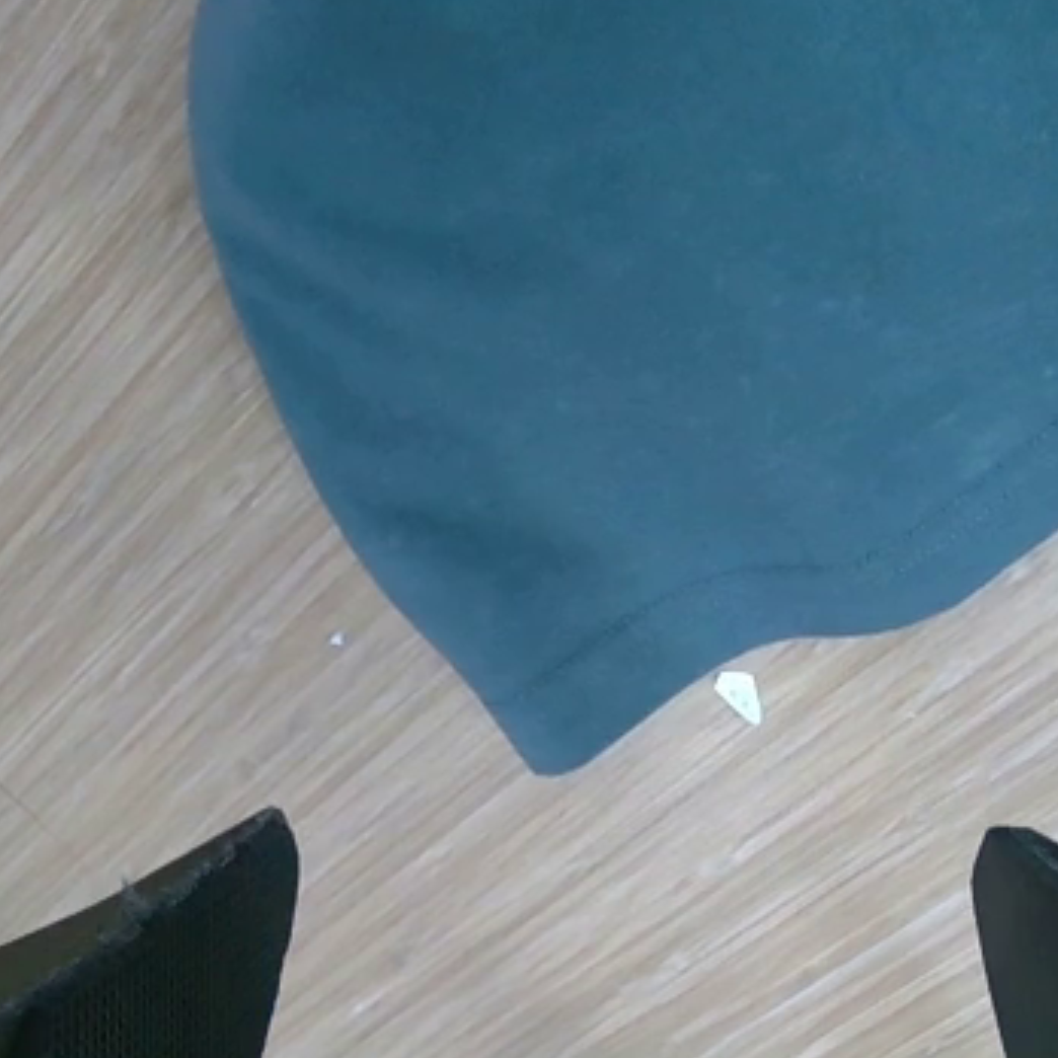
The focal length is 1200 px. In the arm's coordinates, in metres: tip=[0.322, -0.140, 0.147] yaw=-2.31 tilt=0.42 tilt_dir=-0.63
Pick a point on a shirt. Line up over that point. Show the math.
Shirt: at (731, 293)
Where the gripper would land: (676, 541)
Offset right in the picture ≈ 0.009 m
Offset up in the picture ≈ 0.052 m
Picture right, in the arm's axes = (cos(yaw), sin(yaw)) = (cos(-2.31), sin(-2.31)) = (-0.674, -0.739)
Picture up, in the arm's axes = (-sin(yaw), cos(yaw)) = (0.739, -0.674)
Move = offset right × picture right + offset up × picture up = 0.009 × (-0.674, -0.739) + 0.052 × (0.739, -0.674) = (0.032, -0.042) m
Target = tip + move = (0.322, -0.140) + (0.032, -0.042) = (0.354, -0.182) m
Length of the move = √(0.032² + (-0.042)²) = 0.053 m
Lined up before moving (within 0.02 m)? 0.053 ≥ 0.02, so no
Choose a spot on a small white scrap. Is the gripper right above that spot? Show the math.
Small white scrap: at (737, 694)
Where the gripper would land: (676, 541)
Offset right in the picture ≈ 0.014 m
Offset up in the picture ≈ -0.047 m
Picture right, in the arm's axes = (cos(yaw), sin(yaw)) = (cos(-2.31), sin(-2.31)) = (-0.674, -0.739)
Picture up, in the arm's axes = (-sin(yaw), cos(yaw)) = (0.739, -0.674)
Move = offset right × picture right + offset up × picture up = 0.014 × (-0.674, -0.739) + (-0.047) × (0.739, -0.674) = (-0.044, 0.021) m
Target = tip + move = (0.322, -0.140) + (-0.044, 0.021) = (0.278, -0.119) m
Length of the move = √((-0.044)² + 0.021²) = 0.049 m
Lined up (within 0.02 m)? 0.049 ≥ 0.02, so no
